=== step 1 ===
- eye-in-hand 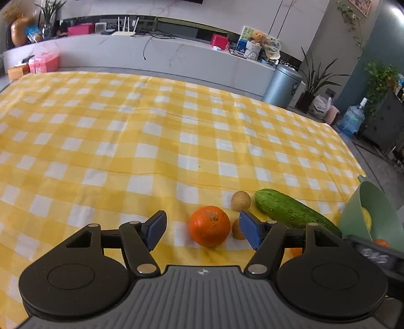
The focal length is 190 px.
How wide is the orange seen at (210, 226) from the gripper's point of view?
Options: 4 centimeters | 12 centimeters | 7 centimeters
4 centimeters
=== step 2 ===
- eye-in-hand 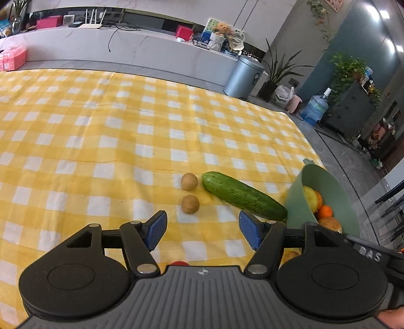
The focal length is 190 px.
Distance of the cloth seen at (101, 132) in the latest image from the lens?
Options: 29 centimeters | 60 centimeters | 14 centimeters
29 centimeters
